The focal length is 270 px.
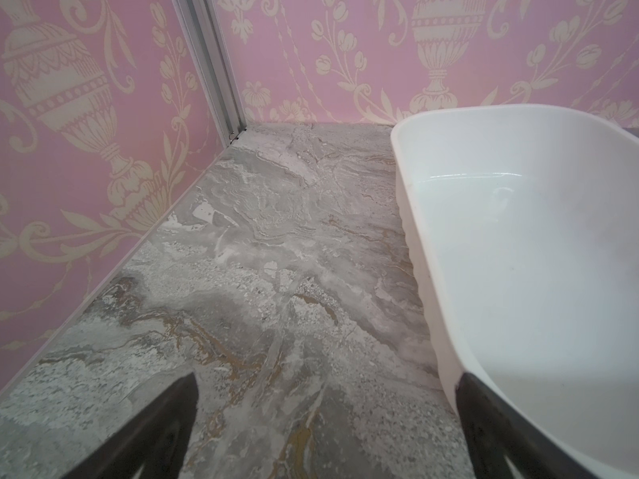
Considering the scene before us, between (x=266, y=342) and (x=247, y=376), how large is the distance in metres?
0.022

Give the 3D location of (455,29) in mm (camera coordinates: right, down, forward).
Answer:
(167, -241, 321)

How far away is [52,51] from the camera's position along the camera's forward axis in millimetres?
236

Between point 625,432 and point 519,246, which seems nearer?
point 625,432

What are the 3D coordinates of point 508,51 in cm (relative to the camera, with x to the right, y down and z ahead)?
(23.3, -21.6, 32.0)

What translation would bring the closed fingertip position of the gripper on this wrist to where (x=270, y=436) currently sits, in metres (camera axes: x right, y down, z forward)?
(-0.028, 0.048, 0.050)

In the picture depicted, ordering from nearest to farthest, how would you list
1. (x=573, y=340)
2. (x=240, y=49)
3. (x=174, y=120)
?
(x=573, y=340) < (x=174, y=120) < (x=240, y=49)

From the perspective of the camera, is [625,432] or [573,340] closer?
[625,432]

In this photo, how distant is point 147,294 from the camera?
218 mm

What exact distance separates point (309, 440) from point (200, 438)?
5.9 centimetres

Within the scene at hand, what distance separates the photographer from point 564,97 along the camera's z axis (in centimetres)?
33.5

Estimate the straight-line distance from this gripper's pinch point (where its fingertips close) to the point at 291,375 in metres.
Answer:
0.077

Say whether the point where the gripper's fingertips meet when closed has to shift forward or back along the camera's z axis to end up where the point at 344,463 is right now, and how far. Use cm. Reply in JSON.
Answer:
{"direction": "forward", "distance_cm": 3.9}

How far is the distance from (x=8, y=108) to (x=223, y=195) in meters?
0.169

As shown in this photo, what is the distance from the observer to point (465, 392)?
8.8 cm

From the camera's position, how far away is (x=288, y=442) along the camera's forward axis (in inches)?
5.60

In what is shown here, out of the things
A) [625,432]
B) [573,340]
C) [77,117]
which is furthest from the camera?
[77,117]

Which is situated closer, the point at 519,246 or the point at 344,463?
the point at 344,463

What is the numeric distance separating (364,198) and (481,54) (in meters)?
0.247

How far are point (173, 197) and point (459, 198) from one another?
0.363m

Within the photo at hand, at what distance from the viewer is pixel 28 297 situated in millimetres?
240

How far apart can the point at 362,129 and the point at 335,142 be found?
47 millimetres

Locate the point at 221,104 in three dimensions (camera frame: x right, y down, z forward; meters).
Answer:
(-0.156, -0.203, 0.434)

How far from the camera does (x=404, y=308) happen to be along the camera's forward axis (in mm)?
185

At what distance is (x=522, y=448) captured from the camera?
64 millimetres

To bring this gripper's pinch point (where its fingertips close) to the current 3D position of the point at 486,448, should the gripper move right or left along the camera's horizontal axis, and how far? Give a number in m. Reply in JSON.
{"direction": "right", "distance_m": 0.048}

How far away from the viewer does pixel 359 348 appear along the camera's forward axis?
170 millimetres
